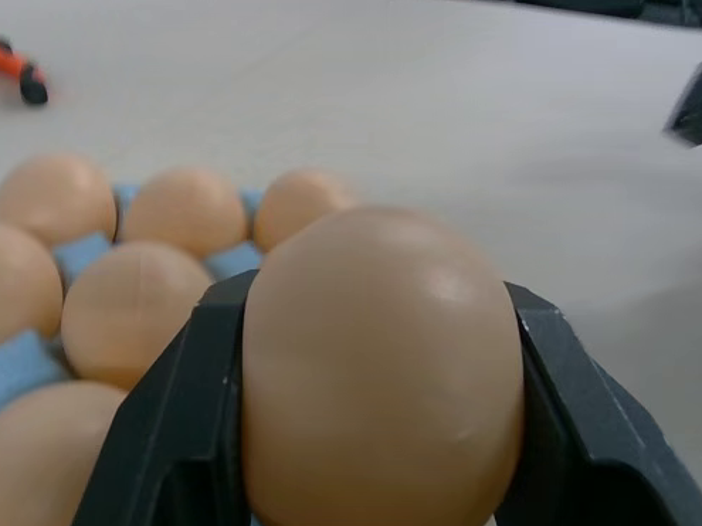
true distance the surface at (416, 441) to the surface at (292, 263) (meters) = 0.027
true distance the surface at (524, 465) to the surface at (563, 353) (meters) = 0.015
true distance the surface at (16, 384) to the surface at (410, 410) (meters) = 0.116
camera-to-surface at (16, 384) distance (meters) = 0.135
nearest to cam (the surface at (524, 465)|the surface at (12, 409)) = surface at (524, 465)
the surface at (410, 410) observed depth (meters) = 0.063
